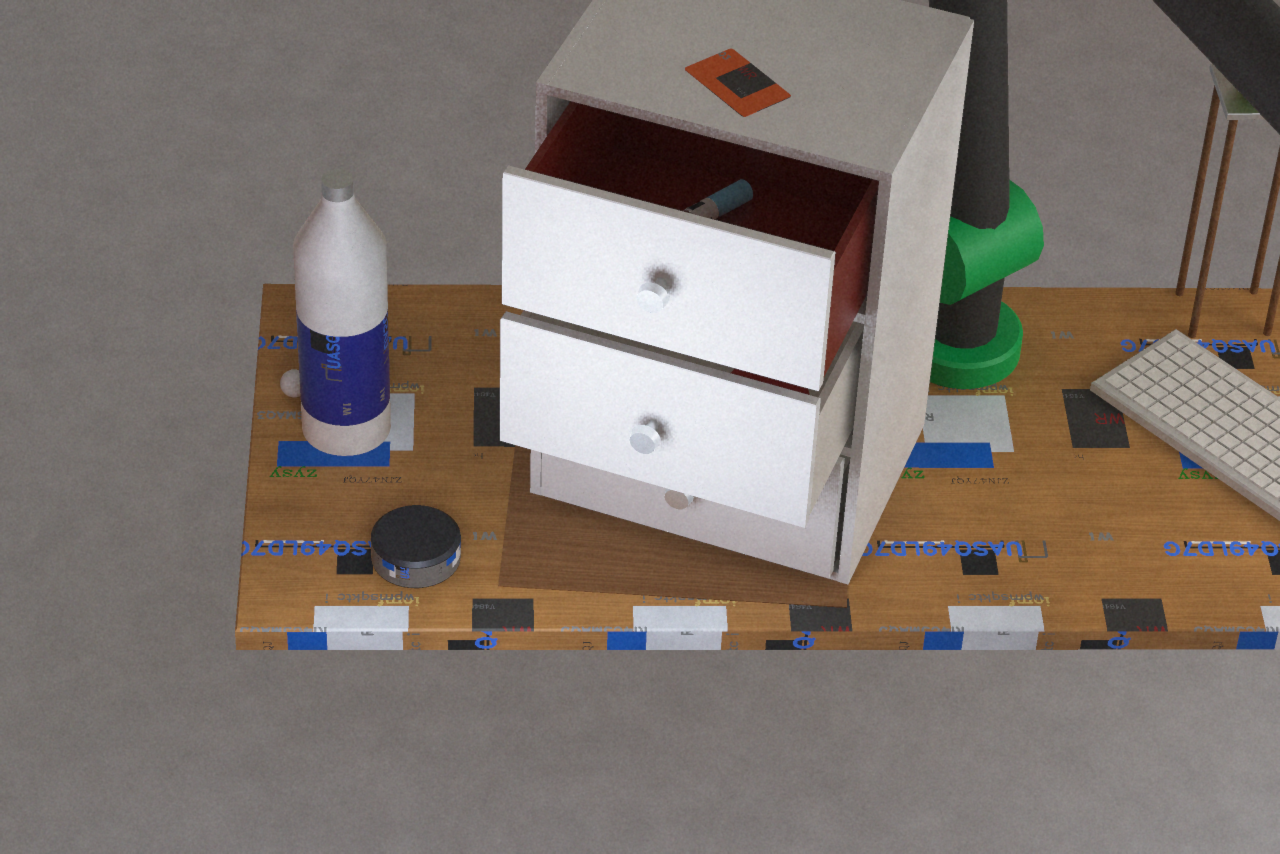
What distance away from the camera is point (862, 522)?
310.7cm

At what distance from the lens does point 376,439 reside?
323.8cm

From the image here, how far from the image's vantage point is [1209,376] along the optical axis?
3.34 meters

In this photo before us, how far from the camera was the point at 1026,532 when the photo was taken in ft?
10.45

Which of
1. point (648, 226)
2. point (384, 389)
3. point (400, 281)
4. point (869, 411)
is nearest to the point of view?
point (648, 226)

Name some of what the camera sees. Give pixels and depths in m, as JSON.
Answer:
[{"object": "can", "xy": [415, 546], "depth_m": 3.094}, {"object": "ball", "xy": [291, 383], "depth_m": 3.276}]

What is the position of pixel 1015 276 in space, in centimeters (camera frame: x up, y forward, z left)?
(21.2, 464.4, -53.0)

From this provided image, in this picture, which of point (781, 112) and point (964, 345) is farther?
point (964, 345)

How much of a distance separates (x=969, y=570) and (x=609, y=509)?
0.35 m

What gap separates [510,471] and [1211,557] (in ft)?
2.25

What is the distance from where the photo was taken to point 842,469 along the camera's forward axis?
3.03m

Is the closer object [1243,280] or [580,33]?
[580,33]

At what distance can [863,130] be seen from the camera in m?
2.83

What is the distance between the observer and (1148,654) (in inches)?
161.67

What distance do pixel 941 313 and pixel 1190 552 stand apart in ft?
1.17

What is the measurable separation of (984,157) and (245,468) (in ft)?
4.71

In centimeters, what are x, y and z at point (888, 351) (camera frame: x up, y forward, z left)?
(6.9, 299.7, -22.6)

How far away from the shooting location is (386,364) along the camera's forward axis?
125.81 inches
